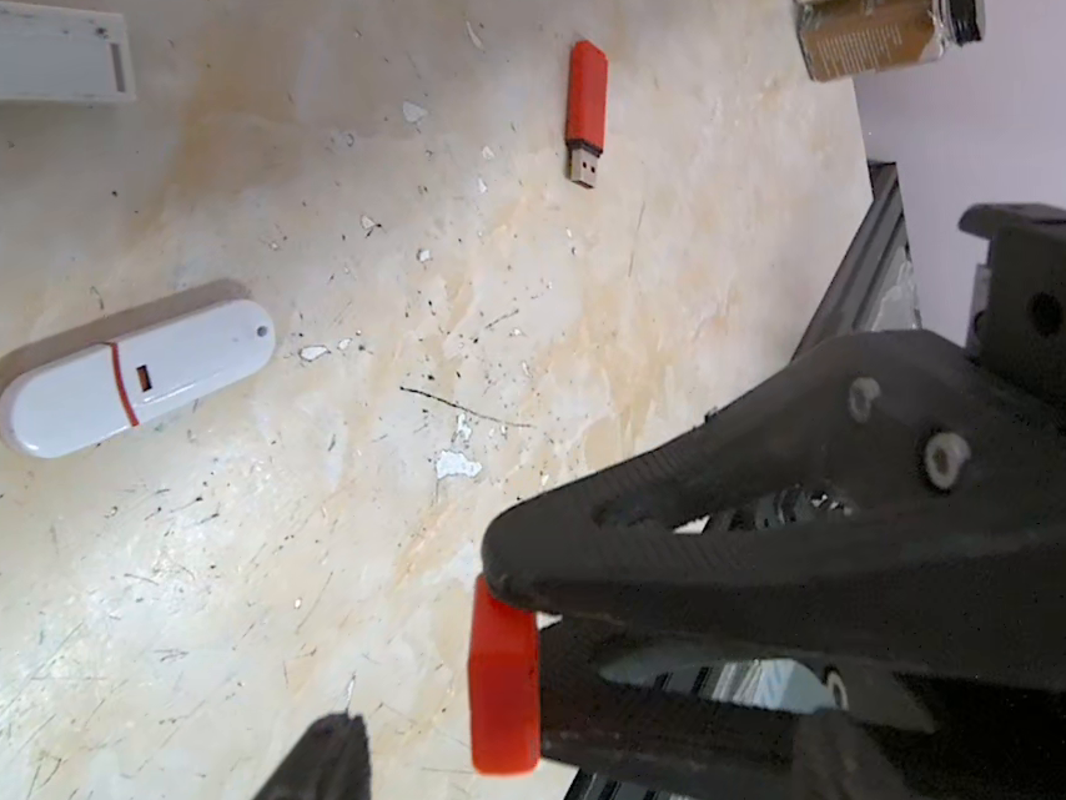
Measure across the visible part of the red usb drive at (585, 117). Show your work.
Real size ≈ 5.4 cm
Edges: (581, 185), (590, 43)
Size in the image = √((590 − 581)² + (185 − 43)²) = 142 px
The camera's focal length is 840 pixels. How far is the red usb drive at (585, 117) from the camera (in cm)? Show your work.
Distance = focal length × real size ÷ size in the image = 840 × 5.4 ÷ 142 = 31.9 cm
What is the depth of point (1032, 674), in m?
0.10
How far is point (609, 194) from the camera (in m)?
0.35
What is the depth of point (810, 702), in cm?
46.8
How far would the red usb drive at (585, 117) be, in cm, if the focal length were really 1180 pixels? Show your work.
Distance = focal length × real size ÷ size in the image = 1180 × 5.4 ÷ 142 = 44.9 cm
